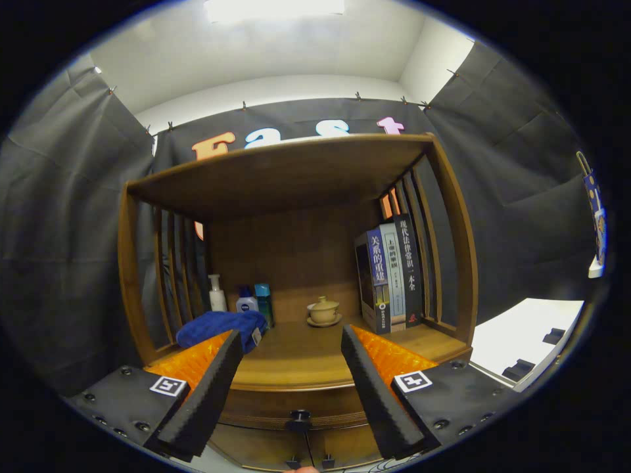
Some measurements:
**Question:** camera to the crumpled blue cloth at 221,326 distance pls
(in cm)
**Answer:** 36.4 cm

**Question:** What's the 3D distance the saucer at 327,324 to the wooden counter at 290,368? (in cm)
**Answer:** 22.6 cm

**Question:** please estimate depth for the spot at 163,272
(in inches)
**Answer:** 15.1 in

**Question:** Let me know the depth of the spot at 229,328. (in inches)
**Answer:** 14.1 in

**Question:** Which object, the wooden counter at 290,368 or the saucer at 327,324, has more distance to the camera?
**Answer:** the saucer

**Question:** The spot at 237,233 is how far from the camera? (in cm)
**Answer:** 63.4 cm

